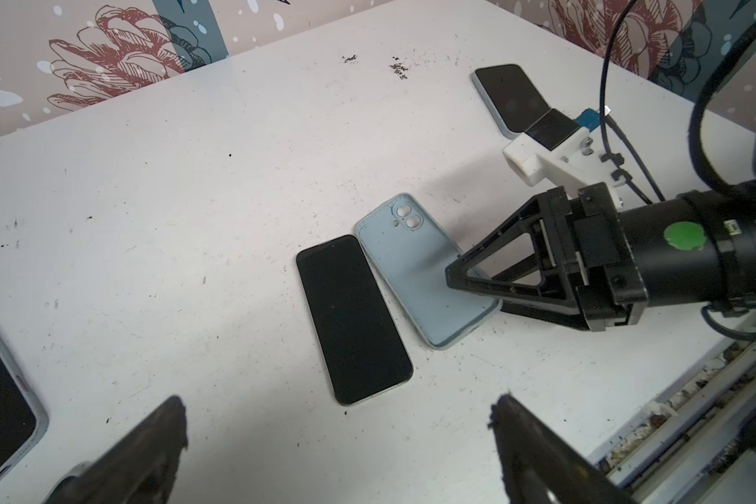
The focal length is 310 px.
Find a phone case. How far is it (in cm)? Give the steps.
Pixel: (409, 247)
Edges: (376, 209), (470, 330)
Size in the image = √((470 - 376)² + (330 - 209)²) = 153 px
Physical size ≈ 15.4 cm
Depth = focal length × physical size / size in the image = 310 × 15.4 / 153 = 31.2 cm
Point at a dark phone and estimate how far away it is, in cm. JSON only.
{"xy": [512, 97], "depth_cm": 44.1}
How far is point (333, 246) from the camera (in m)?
0.333
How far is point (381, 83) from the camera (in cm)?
50.2
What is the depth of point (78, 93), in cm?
52.4
